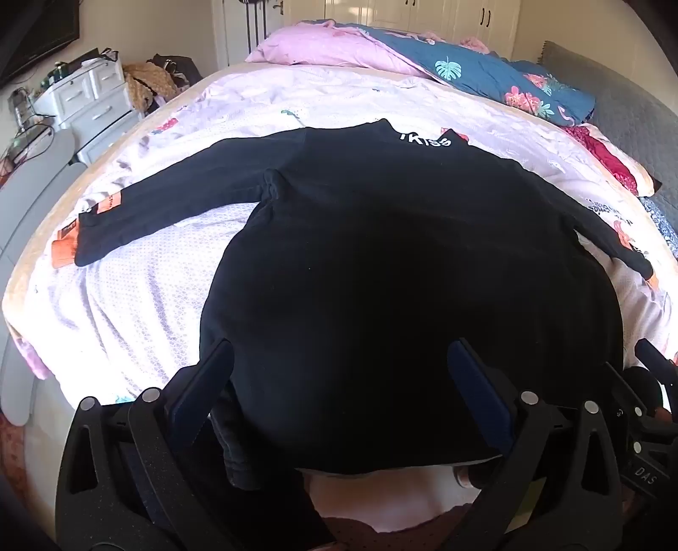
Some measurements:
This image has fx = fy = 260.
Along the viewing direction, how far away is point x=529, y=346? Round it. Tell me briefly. Looks like 16 centimeters.
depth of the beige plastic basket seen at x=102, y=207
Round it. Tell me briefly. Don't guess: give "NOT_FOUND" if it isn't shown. NOT_FOUND
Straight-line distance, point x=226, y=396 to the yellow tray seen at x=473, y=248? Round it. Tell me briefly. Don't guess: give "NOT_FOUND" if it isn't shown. NOT_FOUND
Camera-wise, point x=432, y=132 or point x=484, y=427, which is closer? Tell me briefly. Point x=484, y=427, it seems.
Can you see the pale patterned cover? Yes
